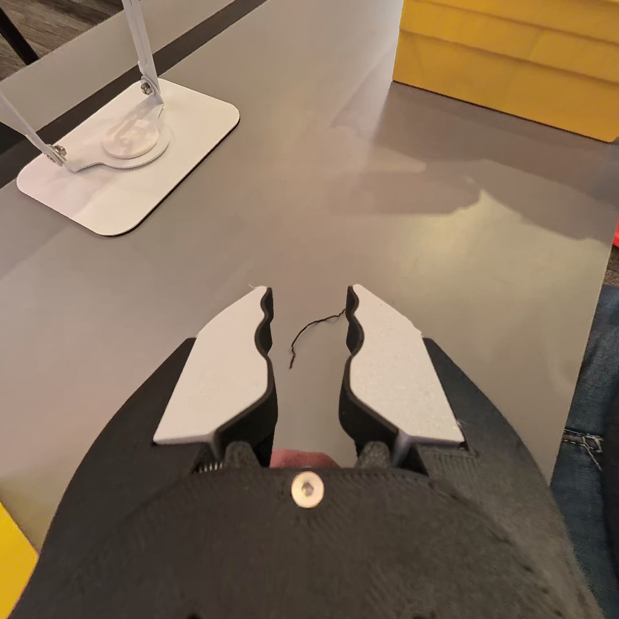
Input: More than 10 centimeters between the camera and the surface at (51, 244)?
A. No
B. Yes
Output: B
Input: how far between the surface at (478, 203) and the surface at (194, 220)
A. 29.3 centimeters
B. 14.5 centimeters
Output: A
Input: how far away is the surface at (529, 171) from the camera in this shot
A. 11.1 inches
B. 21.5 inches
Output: A
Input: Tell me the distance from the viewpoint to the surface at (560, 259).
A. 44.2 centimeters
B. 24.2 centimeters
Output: B
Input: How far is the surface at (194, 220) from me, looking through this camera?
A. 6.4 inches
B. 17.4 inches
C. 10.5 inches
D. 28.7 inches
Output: C
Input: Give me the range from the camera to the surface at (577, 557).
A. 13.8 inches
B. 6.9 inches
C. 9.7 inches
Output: B
